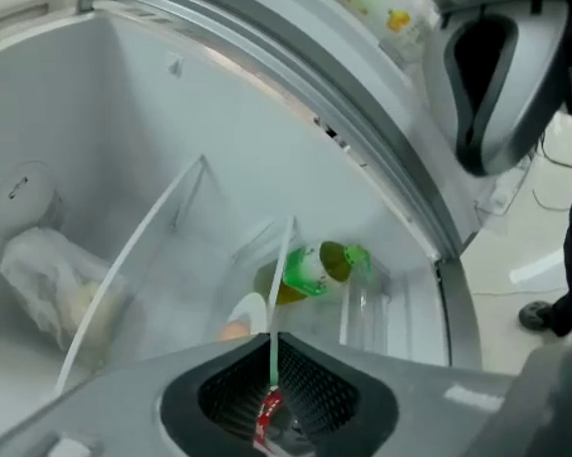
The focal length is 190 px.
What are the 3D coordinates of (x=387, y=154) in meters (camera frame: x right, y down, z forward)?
(0.137, -0.102, 0.237)

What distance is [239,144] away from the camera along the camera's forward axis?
0.28 m

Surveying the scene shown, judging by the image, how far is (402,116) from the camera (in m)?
0.20

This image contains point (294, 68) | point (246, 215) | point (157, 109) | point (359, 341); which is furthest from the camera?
point (246, 215)

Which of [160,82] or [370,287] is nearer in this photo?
[160,82]

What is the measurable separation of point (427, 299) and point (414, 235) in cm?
15.3

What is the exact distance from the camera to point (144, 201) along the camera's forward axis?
16.93 inches

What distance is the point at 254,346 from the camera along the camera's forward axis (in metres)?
0.09

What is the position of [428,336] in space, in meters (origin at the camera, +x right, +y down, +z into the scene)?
(0.299, 0.219, 0.308)

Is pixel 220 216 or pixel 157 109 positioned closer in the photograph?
pixel 157 109

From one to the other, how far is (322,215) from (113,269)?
0.33m

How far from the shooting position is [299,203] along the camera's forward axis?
1.133ft

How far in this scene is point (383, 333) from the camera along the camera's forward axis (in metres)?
0.35

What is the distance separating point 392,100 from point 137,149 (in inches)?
17.26

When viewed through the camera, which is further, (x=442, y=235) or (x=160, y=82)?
(x=442, y=235)

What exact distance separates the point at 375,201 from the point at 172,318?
0.51 meters

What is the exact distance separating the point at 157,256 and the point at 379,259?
545mm

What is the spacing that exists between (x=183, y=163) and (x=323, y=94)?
0.27 meters

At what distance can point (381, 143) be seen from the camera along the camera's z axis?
227 millimetres

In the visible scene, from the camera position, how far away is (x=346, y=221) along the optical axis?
35.5 cm

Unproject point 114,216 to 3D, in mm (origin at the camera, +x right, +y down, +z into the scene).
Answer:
(-436, -38, 385)

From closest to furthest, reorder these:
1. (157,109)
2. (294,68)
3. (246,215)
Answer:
(294,68), (157,109), (246,215)

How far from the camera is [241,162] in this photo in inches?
11.84
